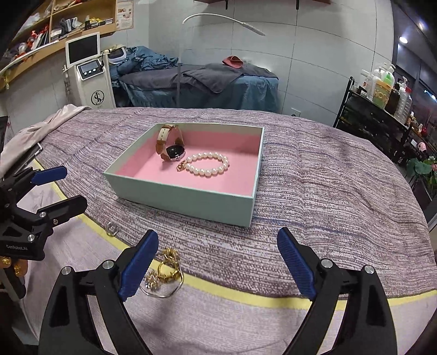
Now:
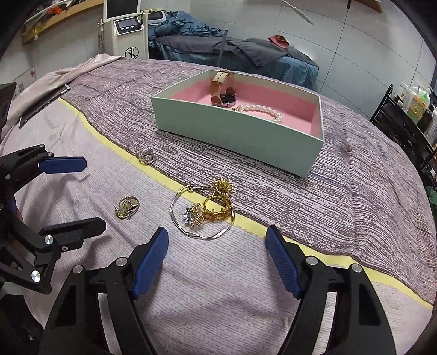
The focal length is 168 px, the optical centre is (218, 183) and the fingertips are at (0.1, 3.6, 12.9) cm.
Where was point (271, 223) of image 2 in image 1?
[215, 279]
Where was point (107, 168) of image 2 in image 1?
[84, 242]
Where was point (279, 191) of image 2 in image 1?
[222, 247]
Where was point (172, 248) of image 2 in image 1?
[139, 305]
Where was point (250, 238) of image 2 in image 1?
[198, 293]
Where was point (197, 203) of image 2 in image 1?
[151, 270]
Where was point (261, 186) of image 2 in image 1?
[205, 245]
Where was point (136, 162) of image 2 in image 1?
[104, 234]
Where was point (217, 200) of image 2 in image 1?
[169, 264]
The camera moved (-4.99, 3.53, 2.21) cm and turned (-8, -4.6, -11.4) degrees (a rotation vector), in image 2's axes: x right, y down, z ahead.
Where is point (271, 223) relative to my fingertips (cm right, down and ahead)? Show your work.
In image 1: (215, 279)
Lens distortion: too large to triangulate
Depth ≈ 12.9 cm
Right of the camera ≈ 4.3 cm
Down from the camera ≈ 3.2 cm
Offset = (right, down, depth) − fingertips = (4.3, 3.2, 12.9) − (0.1, 3.6, 12.9) = (4.2, -0.4, 0.0) cm
If I closed now, would that point be between the fingertips? maybe
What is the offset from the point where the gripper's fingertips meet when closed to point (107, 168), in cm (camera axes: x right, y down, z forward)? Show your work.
In image 1: (84, 242)
Lens distortion: too large to triangulate
Depth ≈ 16.3 cm
Right of the camera ≈ -12.8 cm
Down from the camera ≈ -1.8 cm
Offset = (right, down, depth) − fingertips = (-12.8, -1.8, 16.3) − (0.1, 3.6, 12.9) = (-12.9, -5.4, 3.4) cm
If I closed now, would that point be between the fingertips? no
